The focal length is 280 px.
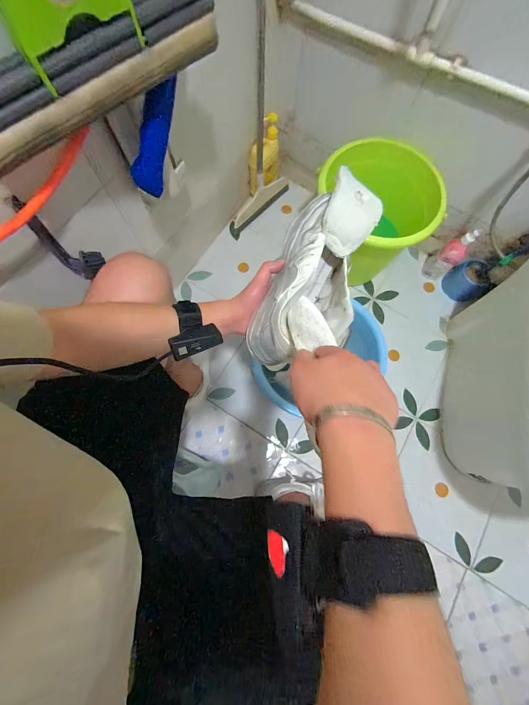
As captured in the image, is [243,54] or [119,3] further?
[243,54]

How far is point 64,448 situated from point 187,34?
1.808 feet

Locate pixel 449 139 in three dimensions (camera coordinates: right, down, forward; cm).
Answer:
(49.3, -57.0, 74.5)

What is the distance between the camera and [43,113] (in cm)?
32.6

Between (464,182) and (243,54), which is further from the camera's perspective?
(464,182)

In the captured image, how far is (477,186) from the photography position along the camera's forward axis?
2.595 ft

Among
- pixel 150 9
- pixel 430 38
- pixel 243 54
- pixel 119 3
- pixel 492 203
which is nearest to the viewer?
pixel 119 3

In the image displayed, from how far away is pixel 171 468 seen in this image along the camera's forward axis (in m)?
0.49

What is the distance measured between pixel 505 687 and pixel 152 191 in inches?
56.14

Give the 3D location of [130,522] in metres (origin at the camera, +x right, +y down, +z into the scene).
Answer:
(-0.147, 0.188, 0.307)

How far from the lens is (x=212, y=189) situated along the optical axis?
742mm

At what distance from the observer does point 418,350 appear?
3.128 ft

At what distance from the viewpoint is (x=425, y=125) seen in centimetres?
75.3

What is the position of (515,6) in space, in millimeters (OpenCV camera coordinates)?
(511, -706, 569)

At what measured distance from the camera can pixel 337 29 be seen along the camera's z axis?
65.7 centimetres

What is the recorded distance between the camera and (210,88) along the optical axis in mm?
773

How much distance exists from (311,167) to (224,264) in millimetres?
490

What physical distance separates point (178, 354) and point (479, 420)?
898 mm

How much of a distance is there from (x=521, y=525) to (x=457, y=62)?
3.917ft

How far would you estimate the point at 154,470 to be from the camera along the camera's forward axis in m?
0.48

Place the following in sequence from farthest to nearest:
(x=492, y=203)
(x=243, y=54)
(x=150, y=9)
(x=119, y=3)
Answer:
1. (x=492, y=203)
2. (x=243, y=54)
3. (x=150, y=9)
4. (x=119, y=3)

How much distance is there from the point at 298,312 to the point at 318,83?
80.3 cm
